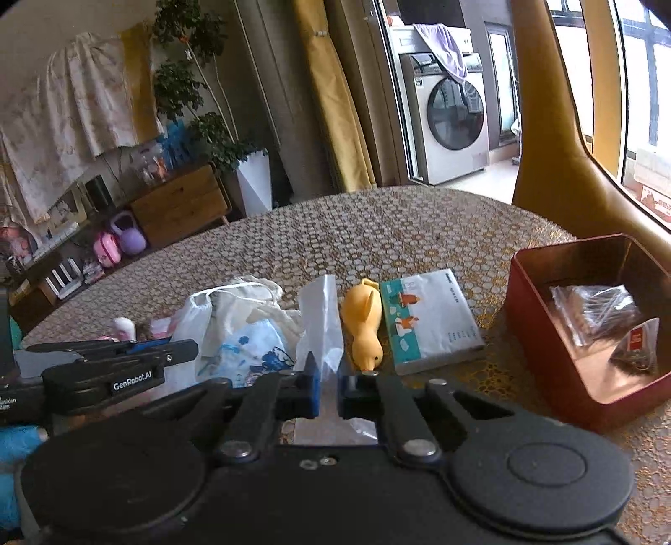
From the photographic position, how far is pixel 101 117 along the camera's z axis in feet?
3.991

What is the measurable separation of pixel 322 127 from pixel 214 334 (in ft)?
4.746

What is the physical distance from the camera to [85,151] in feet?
4.213

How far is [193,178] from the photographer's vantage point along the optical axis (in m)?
1.498

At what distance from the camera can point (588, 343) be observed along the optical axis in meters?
0.213

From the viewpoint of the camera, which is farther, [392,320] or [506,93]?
[506,93]

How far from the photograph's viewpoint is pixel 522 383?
22.5 cm

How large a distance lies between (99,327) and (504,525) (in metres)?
0.629

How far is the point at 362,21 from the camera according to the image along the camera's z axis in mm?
1081

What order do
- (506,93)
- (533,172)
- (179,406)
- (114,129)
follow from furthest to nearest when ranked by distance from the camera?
(506,93)
(114,129)
(533,172)
(179,406)

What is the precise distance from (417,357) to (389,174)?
1.530m

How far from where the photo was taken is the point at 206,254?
0.565 meters

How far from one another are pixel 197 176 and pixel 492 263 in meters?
1.572

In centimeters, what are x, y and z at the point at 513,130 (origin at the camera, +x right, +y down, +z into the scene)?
(141.0, -119.6, 187.6)

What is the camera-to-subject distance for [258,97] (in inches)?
60.40

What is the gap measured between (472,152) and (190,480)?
83.89 inches

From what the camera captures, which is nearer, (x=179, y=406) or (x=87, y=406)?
(x=179, y=406)

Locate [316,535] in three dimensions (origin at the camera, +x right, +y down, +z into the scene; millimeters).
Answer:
(-2, 38, 36)

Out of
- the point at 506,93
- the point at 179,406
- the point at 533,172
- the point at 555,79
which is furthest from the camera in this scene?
the point at 506,93

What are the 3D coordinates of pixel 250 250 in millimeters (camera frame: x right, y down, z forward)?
(-138, -62, 530)

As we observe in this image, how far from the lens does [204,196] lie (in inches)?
61.90

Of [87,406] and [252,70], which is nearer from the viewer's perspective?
[87,406]

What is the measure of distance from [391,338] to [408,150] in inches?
57.29
